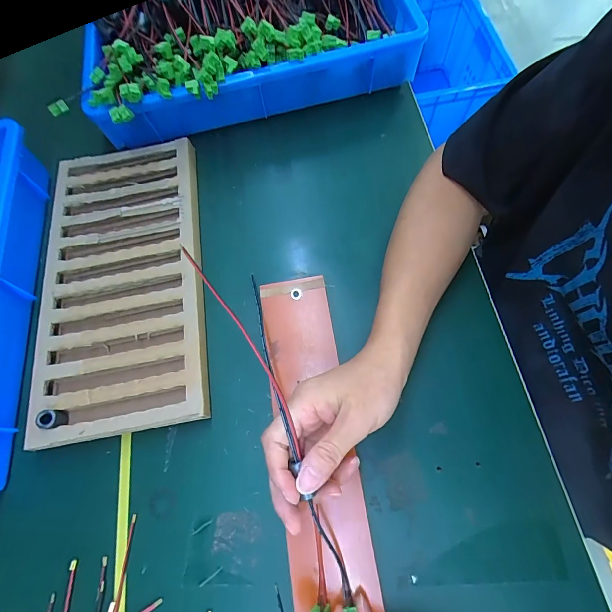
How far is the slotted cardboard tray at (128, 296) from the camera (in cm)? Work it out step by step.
Edge pixels: (98, 156), (116, 436)
Real size ≈ 32.3 cm
Size in the image = √((116 − 98)² + (436 − 156)²) = 281 px
Focal length ≈ 360 px
Distance from the camera = focal length × real size ÷ size in the image = 360 × 32.3 ÷ 281 = 41.4 cm
